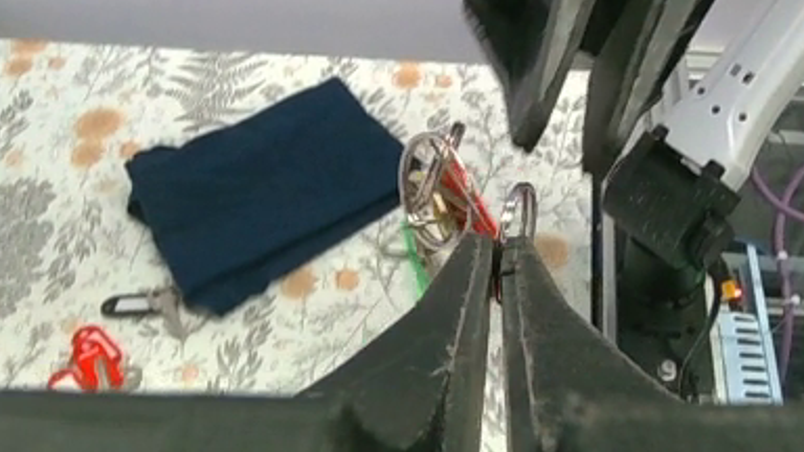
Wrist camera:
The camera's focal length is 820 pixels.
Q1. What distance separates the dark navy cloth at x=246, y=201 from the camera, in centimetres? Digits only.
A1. 68.7

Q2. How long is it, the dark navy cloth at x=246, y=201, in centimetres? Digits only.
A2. 21.6

